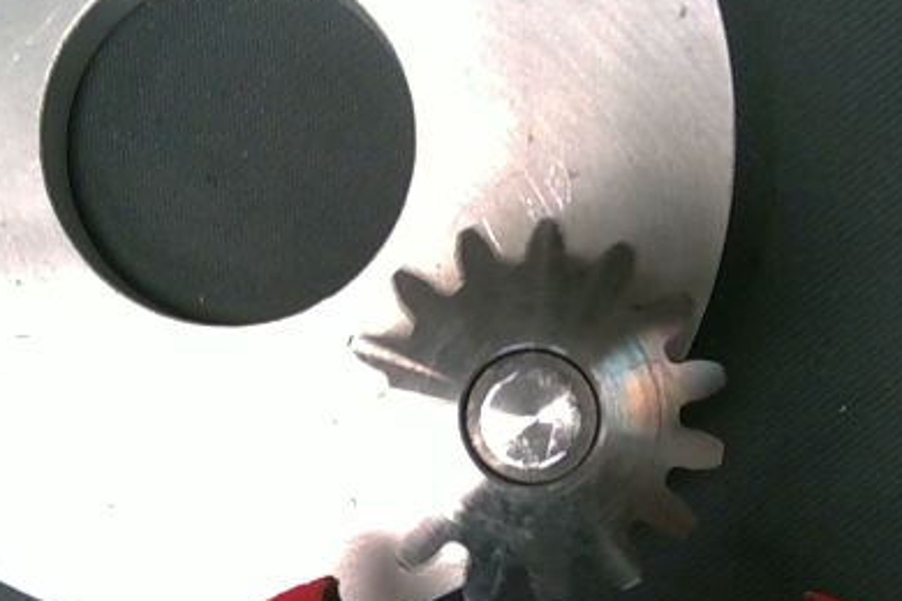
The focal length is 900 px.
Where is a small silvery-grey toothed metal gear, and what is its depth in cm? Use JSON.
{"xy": [565, 380], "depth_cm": 9.3}
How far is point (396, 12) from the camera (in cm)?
11.8
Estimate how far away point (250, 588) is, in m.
0.124
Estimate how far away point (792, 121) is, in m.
0.127
